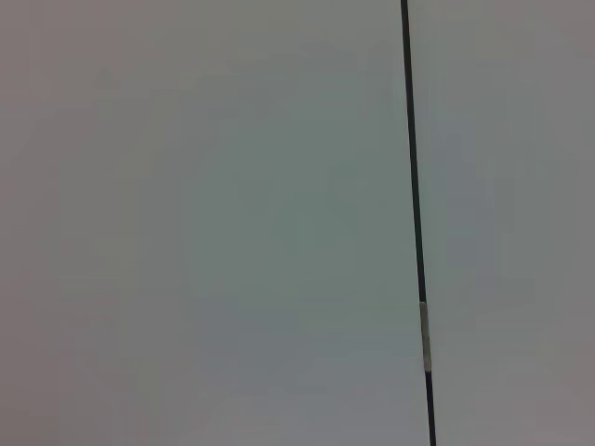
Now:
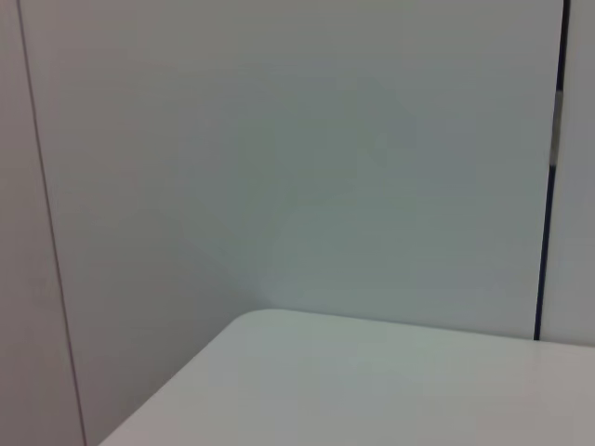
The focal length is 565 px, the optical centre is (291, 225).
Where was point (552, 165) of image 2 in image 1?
[428, 371]
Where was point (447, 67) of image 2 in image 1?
[321, 281]
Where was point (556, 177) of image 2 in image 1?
[433, 382]
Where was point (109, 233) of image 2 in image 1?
out of view
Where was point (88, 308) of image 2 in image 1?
out of view
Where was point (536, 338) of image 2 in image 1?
out of view
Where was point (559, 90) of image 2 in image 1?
[422, 301]
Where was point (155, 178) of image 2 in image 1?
[38, 394]
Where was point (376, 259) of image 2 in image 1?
out of view
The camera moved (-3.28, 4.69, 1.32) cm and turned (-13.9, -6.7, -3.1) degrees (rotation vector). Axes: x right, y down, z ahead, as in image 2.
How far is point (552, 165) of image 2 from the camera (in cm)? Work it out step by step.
In image 1: (428, 371)
Lens distortion: small
Corrected for the turn = (428, 371) rotated by (13.9, 6.7, 3.1) degrees = (490, 242)
Parallax in y = 242 − 165 = 77 px
Pixels from centre = 242 − 225 = 17 px
Depth = (focal length × move down − pixels from centre × move ahead) / parallax = (565 × 4.69 − 17 × 1.32) / 77 = (2649.85 − 22.44) / 77 = 2627.41 / 77 = 34.1 cm
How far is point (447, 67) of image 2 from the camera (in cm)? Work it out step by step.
In image 1: (321, 281)
Lens distortion: small
Corrected for the turn = (321, 281) rotated by (13.9, 6.7, 3.1) degrees = (389, 146)
Parallax in y = 146 − 67 = 79 px
Pixels from centre = 146 − 225 = -79 px
Depth = (focal length × move down − pixels from centre × move ahead) / parallax = (565 × 4.69 − (-79) × 1.32) / 79 = (2649.85 − (-104.28)) / 79 = 2754.13 / 79 = 34.9 cm
